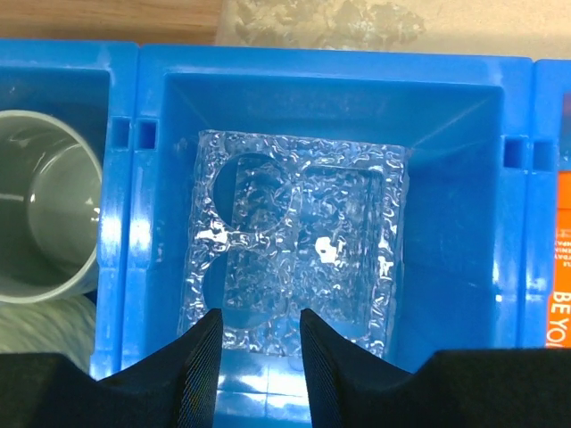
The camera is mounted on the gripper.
From where the picture was taken, the spot at [528, 140] is about 0.150 metres away.
The spot at [514, 290] appears at a camera distance of 0.148 metres.
Out of the spot at [414, 168] and the spot at [111, 401], the one further from the camera is the spot at [414, 168].
